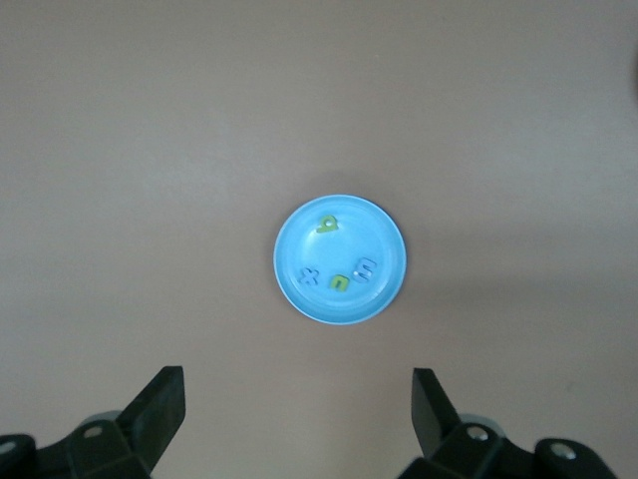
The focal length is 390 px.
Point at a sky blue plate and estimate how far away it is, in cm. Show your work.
Location: (340, 246)
Edges: (273, 259), (406, 259)
Size in the image = 406 - 273 = 133 px
Real size ≈ 20.1 cm
Distance from the camera = focal length · real size / size in the image = 390 · 20.1 / 133 = 58.9 cm
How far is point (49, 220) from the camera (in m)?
0.627
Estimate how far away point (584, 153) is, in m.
0.576
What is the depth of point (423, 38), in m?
0.569
